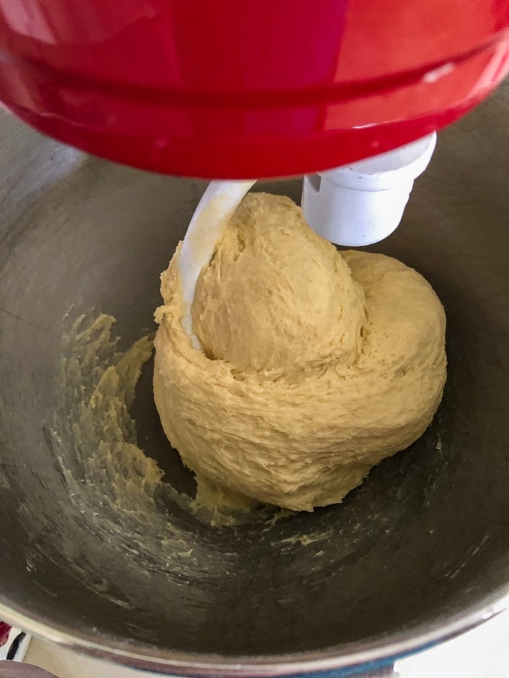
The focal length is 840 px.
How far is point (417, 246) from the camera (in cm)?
46.7
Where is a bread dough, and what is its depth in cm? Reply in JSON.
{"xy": [296, 361], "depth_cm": 40.2}
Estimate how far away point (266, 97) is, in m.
0.225
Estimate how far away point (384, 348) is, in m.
0.418
